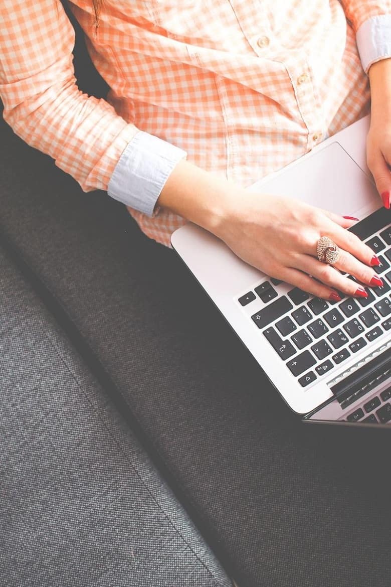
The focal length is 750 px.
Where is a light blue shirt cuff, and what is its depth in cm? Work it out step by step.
Pixel: (144, 171)
Opposite edges: (124, 203), (162, 140)
Size in the image = sqrt((162 - 124)**2 + (203 - 140)**2) = 74 px
Actual size ~ 7.2 cm
Distance from the camera = focal length * actual size / size in the image = 750 * 7.2 / 74 = 73.0 cm
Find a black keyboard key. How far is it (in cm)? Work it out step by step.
Pixel: (272, 311)
Opposite edges: (255, 323), (289, 301)
Size in the image = sqrt((289 - 255)**2 + (323 - 301)**2) = 40 px
Actual size ~ 3.8 cm
Distance from the camera = focal length * actual size / size in the image = 750 * 3.8 / 40 = 71.2 cm
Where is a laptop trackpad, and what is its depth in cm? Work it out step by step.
Pixel: (326, 182)
Opposite edges: (256, 182), (377, 192)
Size in the image = sqrt((377 - 256)**2 + (192 - 182)**2) = 121 px
Actual size ~ 12.0 cm
Distance from the camera = focal length * actual size / size in the image = 750 * 12.0 / 121 = 74.4 cm
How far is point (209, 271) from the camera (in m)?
0.725
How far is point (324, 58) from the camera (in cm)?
75.2
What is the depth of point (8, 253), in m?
0.835
